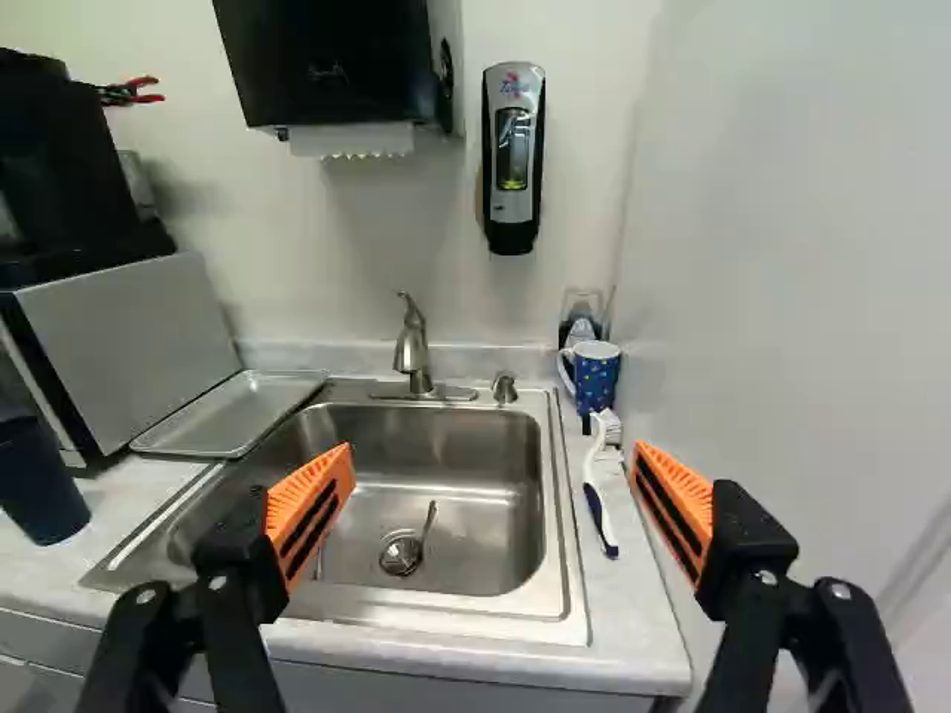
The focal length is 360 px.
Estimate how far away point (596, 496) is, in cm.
50.9
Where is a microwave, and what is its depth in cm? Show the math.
Location: (132, 340)
Opposite edges: (91, 272), (153, 424)
Span in pixels = √((153 − 91)² + (424 − 272)²) = 164 px
True span ≈ 29.1 cm
Depth = focal length × true span / span in pixels = 360 × 29.1 / 164 = 63.9 cm
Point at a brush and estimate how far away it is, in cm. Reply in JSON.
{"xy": [592, 464], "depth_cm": 57.8}
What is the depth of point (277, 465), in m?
0.710
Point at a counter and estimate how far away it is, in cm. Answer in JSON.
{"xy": [641, 626], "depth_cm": 38.0}
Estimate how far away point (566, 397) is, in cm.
79.9
